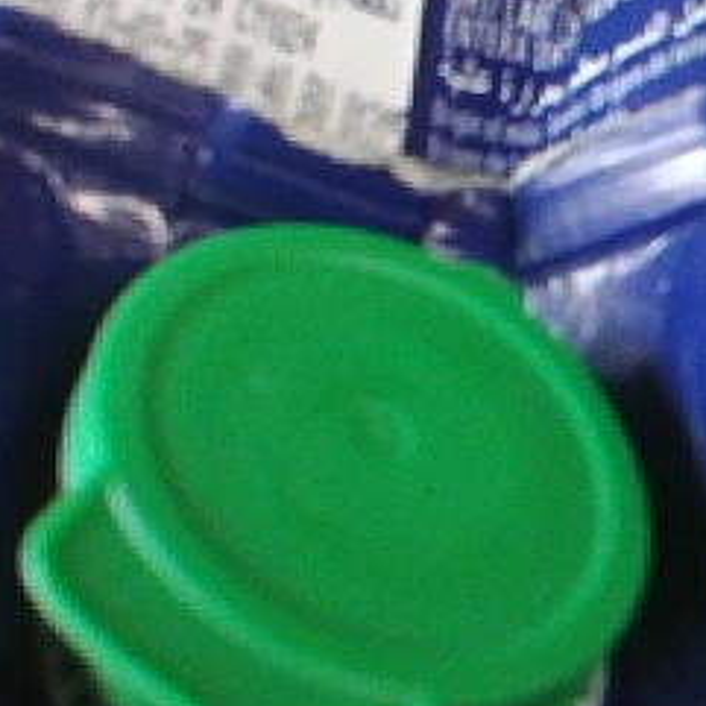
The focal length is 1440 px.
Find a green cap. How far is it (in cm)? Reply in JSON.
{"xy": [338, 555], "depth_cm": 6.9}
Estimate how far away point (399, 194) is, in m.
0.093
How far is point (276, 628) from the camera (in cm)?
6.6
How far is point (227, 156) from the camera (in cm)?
9.0
